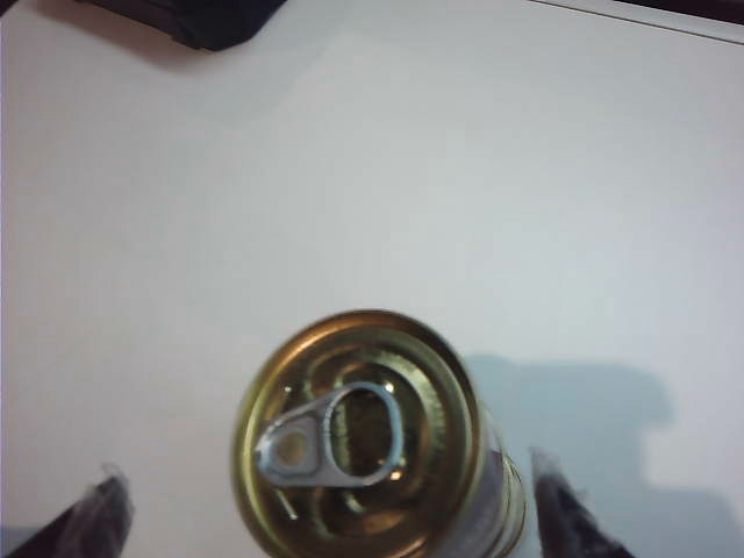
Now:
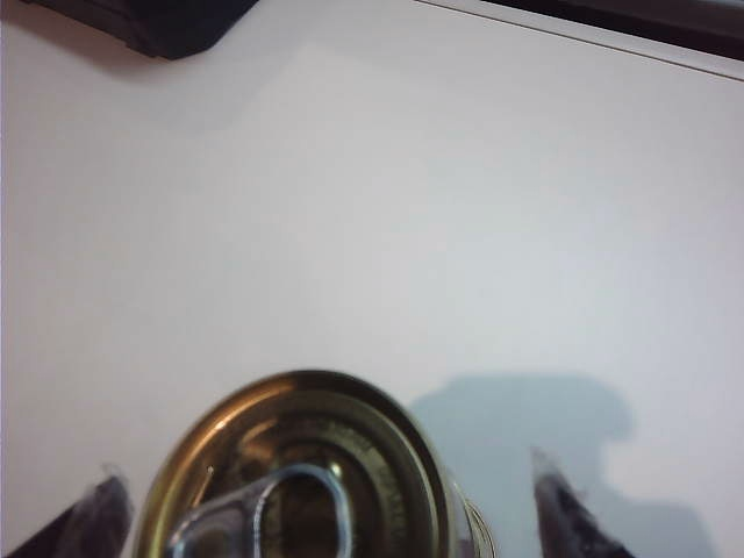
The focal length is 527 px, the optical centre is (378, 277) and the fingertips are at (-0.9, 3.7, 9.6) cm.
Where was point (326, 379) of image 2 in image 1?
[380, 317]
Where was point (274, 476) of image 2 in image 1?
[339, 391]
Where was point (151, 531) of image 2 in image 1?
[242, 436]
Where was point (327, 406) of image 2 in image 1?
[379, 338]
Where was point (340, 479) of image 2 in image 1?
[392, 392]
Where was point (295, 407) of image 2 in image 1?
[354, 340]
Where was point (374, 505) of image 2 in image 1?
[419, 411]
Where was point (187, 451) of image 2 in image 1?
[273, 368]
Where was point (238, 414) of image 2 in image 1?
[311, 345]
